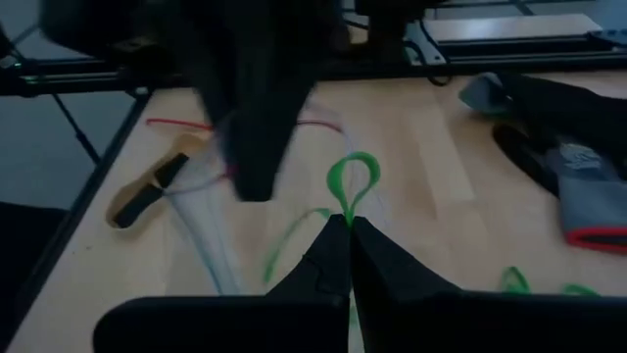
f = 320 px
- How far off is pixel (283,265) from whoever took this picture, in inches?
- Along the camera's viewing axis, pixel (283,265) is 11.5 inches out.
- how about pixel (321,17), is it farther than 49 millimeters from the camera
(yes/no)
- yes
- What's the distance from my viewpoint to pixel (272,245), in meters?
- The estimated depth of pixel (272,245) from the camera is 0.307 meters.
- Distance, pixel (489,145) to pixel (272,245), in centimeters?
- Pixel (272,245) lies at a distance from pixel (489,145) of about 27.9 centimeters.
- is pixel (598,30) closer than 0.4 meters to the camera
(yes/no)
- no
